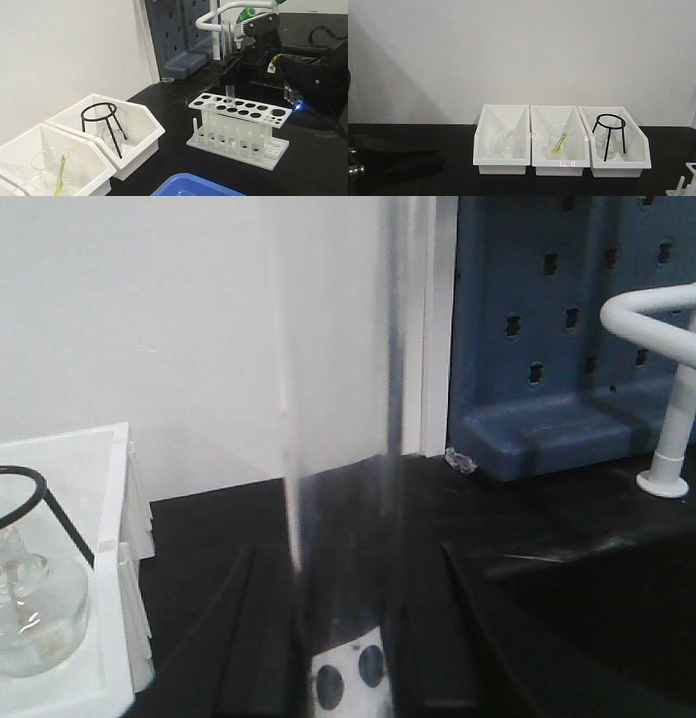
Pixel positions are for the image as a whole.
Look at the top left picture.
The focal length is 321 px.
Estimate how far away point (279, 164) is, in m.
0.688
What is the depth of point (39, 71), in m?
0.774
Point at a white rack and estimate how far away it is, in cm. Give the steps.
Pixel: (239, 126)
Edge pixels: (229, 157), (245, 100)
Span in the image = √((245 - 229)² + (157 - 100)²) = 59 px
Actual span ≈ 13.4 cm
Depth = focal length · actual span / span in the image = 321 · 13.4 / 59 = 72.9 cm
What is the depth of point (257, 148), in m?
0.702
